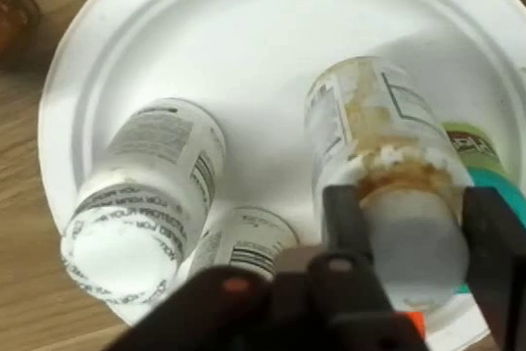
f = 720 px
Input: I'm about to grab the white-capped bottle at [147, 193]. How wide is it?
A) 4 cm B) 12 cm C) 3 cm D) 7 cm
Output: A) 4 cm
